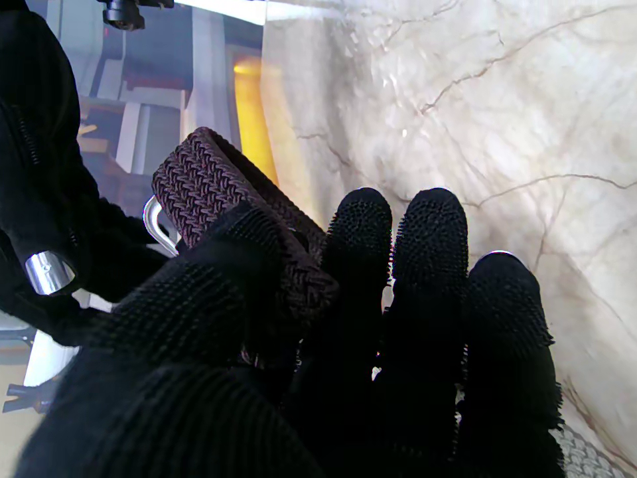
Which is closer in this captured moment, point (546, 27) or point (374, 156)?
point (546, 27)

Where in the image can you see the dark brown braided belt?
[229,193]

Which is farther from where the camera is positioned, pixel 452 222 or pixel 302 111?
pixel 302 111

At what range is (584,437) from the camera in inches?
5.18

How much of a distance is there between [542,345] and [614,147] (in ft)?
0.24

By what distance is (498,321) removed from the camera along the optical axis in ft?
0.31

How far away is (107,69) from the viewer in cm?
75.0

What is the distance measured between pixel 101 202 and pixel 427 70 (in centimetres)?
22.2

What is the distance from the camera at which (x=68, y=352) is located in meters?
0.40

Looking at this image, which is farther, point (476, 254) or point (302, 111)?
point (302, 111)

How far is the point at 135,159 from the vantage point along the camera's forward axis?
24.21 inches

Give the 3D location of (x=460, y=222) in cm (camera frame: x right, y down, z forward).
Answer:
(4.4, -0.5, 11.4)

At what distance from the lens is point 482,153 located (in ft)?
0.59

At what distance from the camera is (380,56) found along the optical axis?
0.907 feet

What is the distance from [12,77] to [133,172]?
49.1 centimetres

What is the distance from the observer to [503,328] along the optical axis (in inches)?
3.69

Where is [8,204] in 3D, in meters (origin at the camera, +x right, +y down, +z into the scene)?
(-0.116, -0.013, 0.134)

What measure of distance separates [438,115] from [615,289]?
0.422ft
